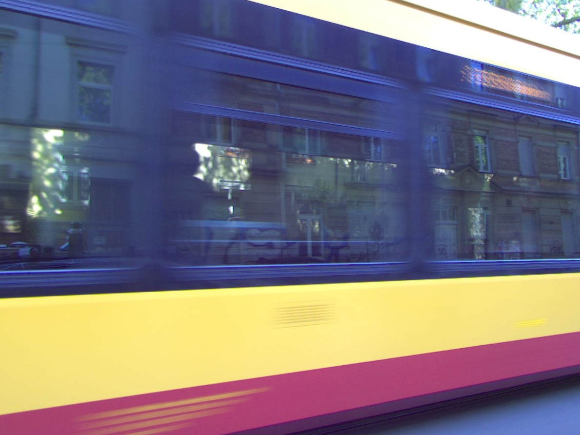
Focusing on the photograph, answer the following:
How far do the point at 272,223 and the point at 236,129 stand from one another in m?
0.56

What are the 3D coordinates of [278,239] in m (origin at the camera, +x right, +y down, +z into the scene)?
(-0.07, 0.12, 2.80)

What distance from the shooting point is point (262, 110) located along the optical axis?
281 cm

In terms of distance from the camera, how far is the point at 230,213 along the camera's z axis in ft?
8.99

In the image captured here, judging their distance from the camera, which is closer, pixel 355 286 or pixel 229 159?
pixel 229 159

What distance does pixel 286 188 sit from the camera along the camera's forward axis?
9.30 ft

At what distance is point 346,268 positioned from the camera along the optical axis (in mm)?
3033

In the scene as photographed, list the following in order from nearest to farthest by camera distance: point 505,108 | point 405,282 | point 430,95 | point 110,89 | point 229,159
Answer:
point 229,159, point 405,282, point 430,95, point 505,108, point 110,89

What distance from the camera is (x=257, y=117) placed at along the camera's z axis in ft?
8.80

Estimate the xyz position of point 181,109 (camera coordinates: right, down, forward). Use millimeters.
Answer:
(-1069, -1019, 4778)

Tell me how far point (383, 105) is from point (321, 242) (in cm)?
100

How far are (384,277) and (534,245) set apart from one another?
7.28 feet

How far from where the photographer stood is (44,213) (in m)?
2.28

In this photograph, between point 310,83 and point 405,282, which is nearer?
point 310,83

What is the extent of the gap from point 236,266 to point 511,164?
6342 mm

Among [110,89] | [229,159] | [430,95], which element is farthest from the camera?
[110,89]

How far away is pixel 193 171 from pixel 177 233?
2.07 ft

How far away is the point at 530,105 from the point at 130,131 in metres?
3.71

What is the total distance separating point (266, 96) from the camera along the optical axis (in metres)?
2.81

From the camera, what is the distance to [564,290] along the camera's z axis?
4115mm

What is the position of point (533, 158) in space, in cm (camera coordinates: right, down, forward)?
(377, -88, 736)

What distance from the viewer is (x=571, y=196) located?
6.57m

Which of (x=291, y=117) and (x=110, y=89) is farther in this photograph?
(x=110, y=89)
